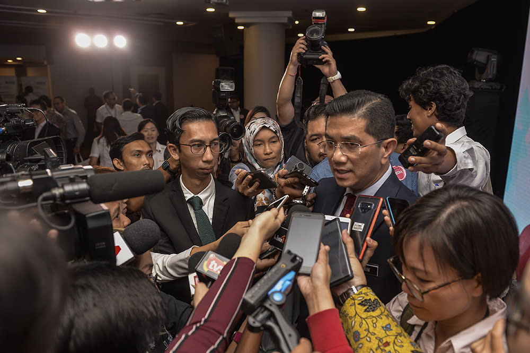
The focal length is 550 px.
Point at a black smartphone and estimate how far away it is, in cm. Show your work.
Pixel: (336, 253)
Edges: (330, 220), (342, 282)
Size in pixels = sqrt((342 - 330)^2 + (282 - 220)^2) = 63 px
Actual size: about 14.2 cm
Distance = focal length * actual size / size in pixels = 550 * 14.2 / 63 = 124.0 cm
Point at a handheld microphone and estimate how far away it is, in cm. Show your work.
Pixel: (217, 259)
Edges: (200, 280), (237, 234)
Size in pixels = sqrt((237 - 200)^2 + (280 - 234)^2) = 59 px
Actual size: about 13.1 cm
Distance = focal length * actual size / size in pixels = 550 * 13.1 / 59 = 122.1 cm
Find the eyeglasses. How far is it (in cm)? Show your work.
Pixel: (411, 284)
Edges: (386, 260), (457, 281)
Size in pixels = sqrt((457 - 386)^2 + (281 - 260)^2) = 74 px
Actual size: about 15.1 cm
Distance = focal length * actual size / size in pixels = 550 * 15.1 / 74 = 112.2 cm
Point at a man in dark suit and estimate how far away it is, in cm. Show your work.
Pixel: (362, 172)
Edges: (351, 92), (383, 301)
Size in pixels = sqrt((383 - 351)^2 + (301 - 92)^2) = 211 px
Actual size: about 57.9 cm
Distance = focal length * actual size / size in pixels = 550 * 57.9 / 211 = 150.9 cm
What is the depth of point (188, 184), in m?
1.911
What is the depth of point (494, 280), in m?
1.059
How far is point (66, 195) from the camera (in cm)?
95.9
